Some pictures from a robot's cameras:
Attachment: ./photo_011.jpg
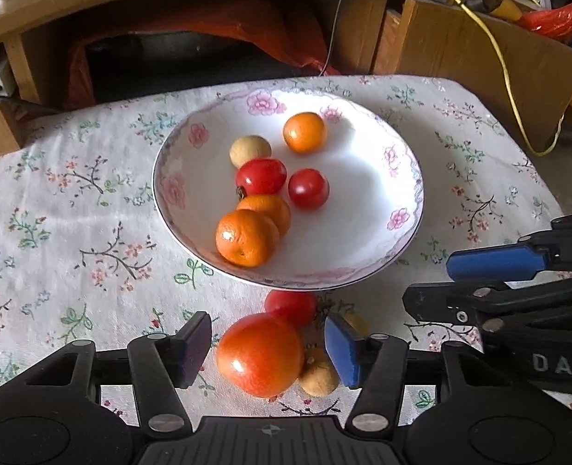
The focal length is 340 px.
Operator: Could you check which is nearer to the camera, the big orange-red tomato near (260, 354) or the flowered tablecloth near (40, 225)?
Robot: Between the big orange-red tomato near (260, 354) and the flowered tablecloth near (40, 225), the one that comes first in depth is the big orange-red tomato.
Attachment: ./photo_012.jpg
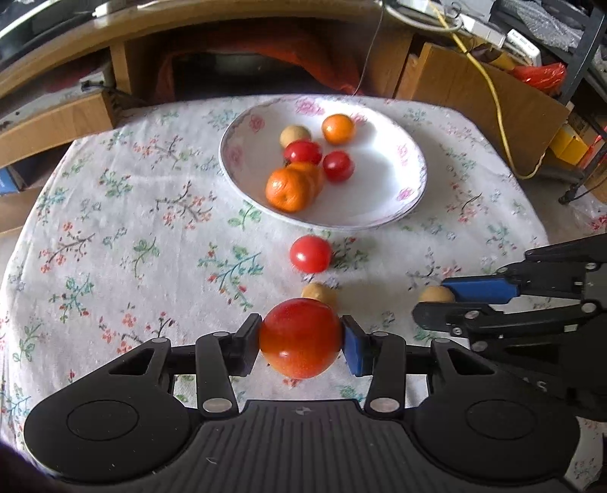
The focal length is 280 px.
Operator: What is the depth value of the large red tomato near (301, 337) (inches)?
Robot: The large red tomato near (301, 337) lies at roughly 4.8 in from the camera.
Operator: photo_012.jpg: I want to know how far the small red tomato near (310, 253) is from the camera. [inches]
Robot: The small red tomato near (310, 253) has a depth from the camera of 7.5 in.
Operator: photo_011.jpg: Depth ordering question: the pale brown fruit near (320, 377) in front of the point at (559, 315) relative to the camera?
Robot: No.
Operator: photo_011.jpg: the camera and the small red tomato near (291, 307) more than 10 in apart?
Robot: No.
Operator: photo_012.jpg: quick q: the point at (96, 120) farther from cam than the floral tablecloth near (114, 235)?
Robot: Yes.
